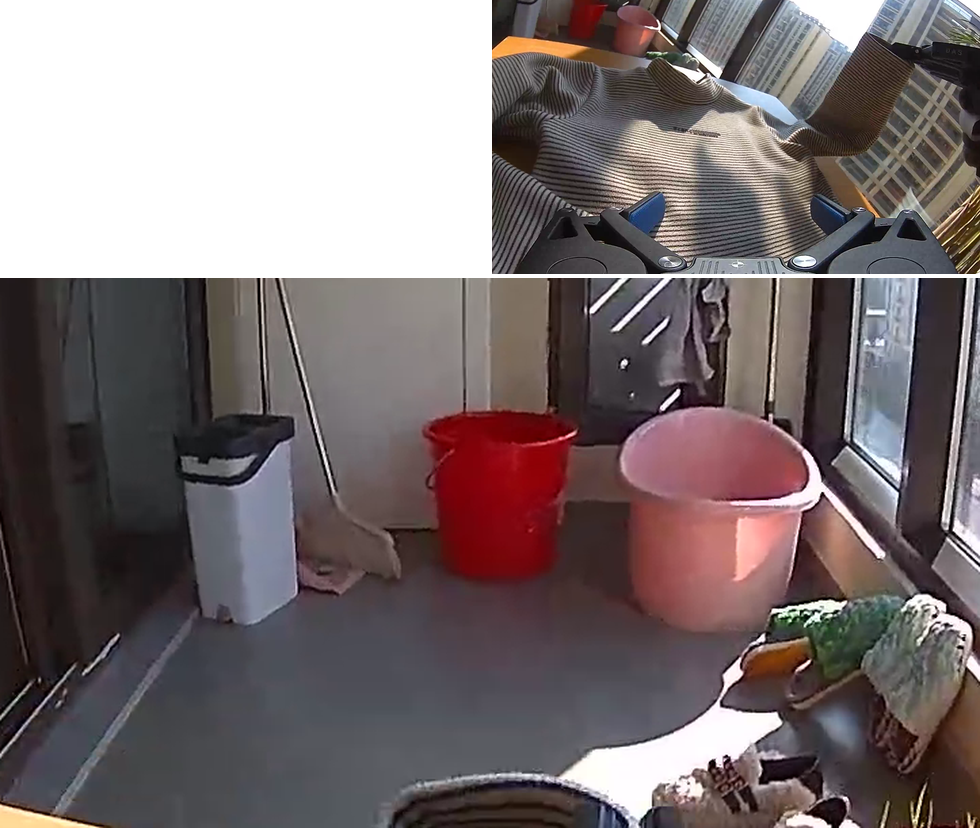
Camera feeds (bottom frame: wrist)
Prompt: I need the width of the red bucket at (500,492).
Response: 0.9 ft

Prompt: Could you tell me the width of the pink basin at (716,520)?
Response: 1.2 ft

Prompt: Could you tell me how far apart the white bin at (237,515) and the red bucket at (500,492) really are?
Response: 1.9 ft

Prompt: For the white bin at (237,515) and the red bucket at (500,492), which is farther from the camera?
Response: the red bucket

